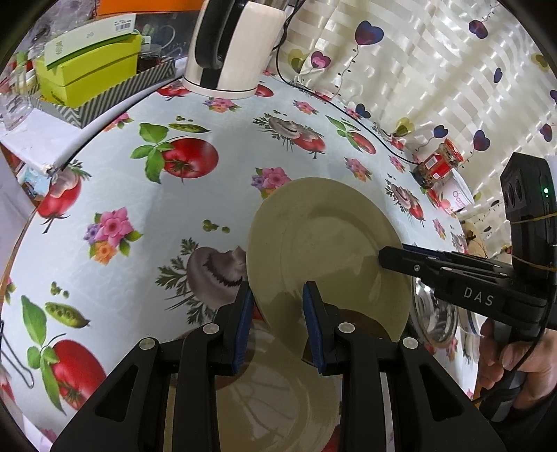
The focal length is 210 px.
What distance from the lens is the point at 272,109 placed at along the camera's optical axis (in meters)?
0.329

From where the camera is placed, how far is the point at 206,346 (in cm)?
6.7

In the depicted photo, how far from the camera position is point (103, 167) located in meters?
0.170

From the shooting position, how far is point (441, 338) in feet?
0.634

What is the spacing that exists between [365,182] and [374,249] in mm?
182

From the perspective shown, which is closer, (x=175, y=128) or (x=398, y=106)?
(x=175, y=128)

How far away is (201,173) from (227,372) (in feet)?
0.647

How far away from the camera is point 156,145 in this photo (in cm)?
20.7

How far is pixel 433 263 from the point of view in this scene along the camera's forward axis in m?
0.120

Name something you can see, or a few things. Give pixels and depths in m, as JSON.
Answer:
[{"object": "table", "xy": [146, 215], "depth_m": 0.170}]

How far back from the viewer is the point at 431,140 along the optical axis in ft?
1.397

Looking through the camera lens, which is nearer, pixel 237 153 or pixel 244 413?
pixel 244 413

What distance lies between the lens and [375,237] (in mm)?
176

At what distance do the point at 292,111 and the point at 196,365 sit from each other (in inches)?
15.98

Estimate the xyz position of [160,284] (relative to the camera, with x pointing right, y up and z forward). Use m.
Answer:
(-0.093, -0.041, 0.150)

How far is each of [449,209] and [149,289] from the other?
2.075 feet

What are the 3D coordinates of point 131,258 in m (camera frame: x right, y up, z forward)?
(-0.122, -0.021, 0.149)
